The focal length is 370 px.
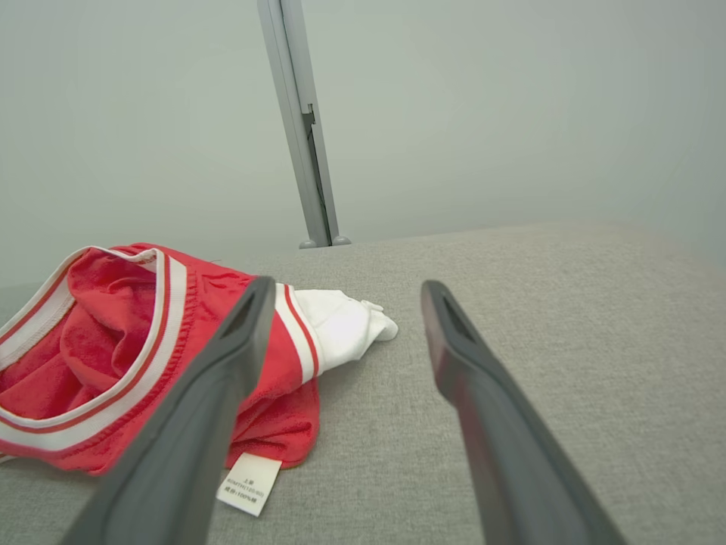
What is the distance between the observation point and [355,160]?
675 mm

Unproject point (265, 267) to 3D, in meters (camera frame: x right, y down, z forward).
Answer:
(-0.113, -0.006, 0.424)

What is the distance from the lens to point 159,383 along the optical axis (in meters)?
0.193

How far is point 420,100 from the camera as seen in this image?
2.022ft

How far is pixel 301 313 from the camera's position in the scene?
0.784 ft

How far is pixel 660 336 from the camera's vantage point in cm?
26.3

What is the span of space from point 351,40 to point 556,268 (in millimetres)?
472

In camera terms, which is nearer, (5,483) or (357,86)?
(5,483)

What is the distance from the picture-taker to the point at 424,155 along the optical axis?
0.663m

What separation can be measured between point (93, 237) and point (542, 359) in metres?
0.881

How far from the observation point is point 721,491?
175mm

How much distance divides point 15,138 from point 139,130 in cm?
26.3

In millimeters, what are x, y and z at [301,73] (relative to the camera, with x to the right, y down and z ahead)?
(-103, -331, 607)

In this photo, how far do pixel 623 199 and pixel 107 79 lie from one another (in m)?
0.946

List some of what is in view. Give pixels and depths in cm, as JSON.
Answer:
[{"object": "garment", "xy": [119, 363], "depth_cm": 20.1}]

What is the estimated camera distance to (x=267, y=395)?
0.643 ft

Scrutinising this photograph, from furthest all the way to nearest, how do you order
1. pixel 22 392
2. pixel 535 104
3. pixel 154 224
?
pixel 154 224, pixel 535 104, pixel 22 392

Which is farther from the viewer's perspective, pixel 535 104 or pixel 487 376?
pixel 535 104
